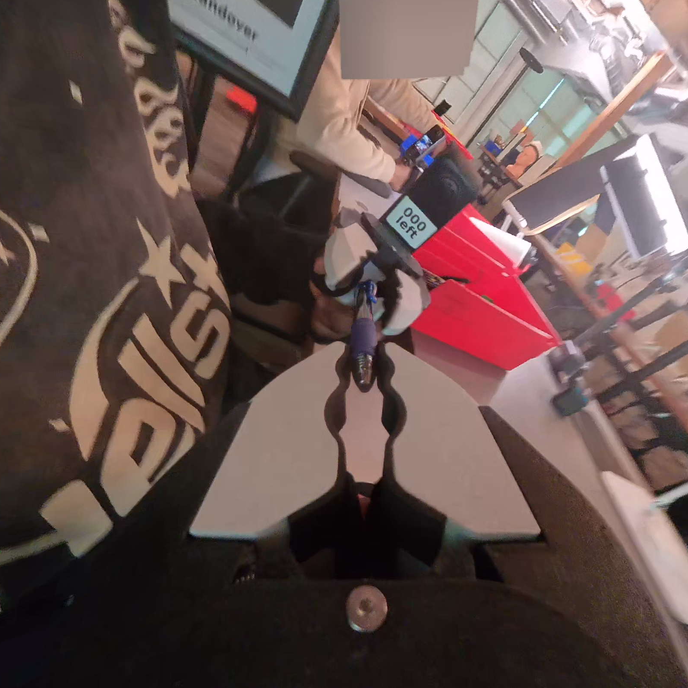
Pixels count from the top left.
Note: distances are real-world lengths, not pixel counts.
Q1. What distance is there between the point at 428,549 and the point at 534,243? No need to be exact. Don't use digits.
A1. one hundred thirty-five inches

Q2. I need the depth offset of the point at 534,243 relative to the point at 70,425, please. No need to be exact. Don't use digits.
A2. one hundred nine inches

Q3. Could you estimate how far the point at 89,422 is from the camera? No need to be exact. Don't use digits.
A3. seven inches

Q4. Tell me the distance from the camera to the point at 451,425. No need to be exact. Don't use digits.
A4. three inches

